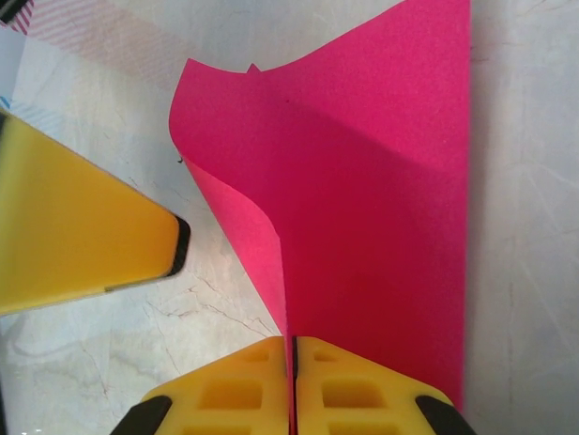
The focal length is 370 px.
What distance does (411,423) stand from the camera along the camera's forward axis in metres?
0.055

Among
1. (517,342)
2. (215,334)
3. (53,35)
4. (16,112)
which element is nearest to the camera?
(517,342)

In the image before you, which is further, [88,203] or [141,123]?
[141,123]

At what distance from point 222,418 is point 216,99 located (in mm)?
113

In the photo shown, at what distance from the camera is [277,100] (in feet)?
0.380

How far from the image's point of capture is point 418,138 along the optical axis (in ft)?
0.275

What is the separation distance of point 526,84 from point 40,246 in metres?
0.098

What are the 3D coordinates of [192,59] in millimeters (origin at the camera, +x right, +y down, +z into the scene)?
(-42, -69, 160)

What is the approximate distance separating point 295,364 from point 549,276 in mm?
50

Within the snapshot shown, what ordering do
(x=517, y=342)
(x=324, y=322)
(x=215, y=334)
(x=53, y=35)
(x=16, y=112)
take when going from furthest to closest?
(x=16, y=112) > (x=53, y=35) > (x=215, y=334) > (x=324, y=322) > (x=517, y=342)

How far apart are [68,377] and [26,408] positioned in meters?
0.088

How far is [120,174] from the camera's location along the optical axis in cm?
19.9

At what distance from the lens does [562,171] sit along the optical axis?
6.7cm

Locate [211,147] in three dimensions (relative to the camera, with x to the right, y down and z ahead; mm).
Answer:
(-28, -25, 133)

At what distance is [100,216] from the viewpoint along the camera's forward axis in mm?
75

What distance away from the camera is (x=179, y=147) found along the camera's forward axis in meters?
0.147

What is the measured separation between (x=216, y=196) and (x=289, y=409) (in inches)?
3.37

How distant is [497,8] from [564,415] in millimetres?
80

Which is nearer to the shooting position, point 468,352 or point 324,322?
point 468,352

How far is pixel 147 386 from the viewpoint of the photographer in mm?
156

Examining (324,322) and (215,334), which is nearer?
(324,322)

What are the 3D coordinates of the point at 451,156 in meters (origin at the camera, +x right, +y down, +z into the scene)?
(0.035, -0.013, 0.079)

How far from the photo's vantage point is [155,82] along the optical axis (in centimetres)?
18.4
